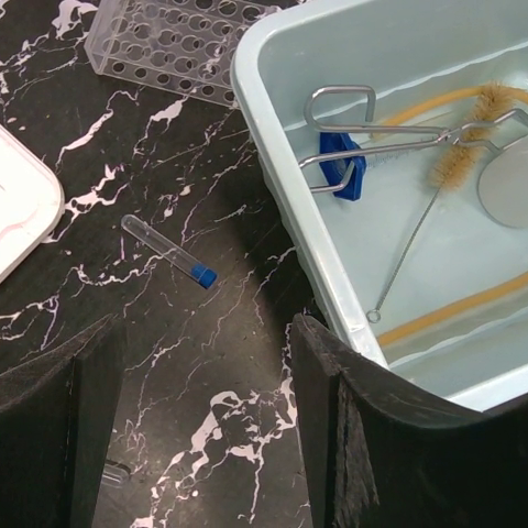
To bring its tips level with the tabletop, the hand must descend 20.7 cm.
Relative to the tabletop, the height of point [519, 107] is 2.7 cm.
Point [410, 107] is 2.1 cm above the tabletop.
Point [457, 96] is 2.1 cm above the tabletop.
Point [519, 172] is 5.0 cm above the tabletop.
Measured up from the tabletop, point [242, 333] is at 0.0 cm.
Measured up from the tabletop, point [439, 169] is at 2.2 cm.
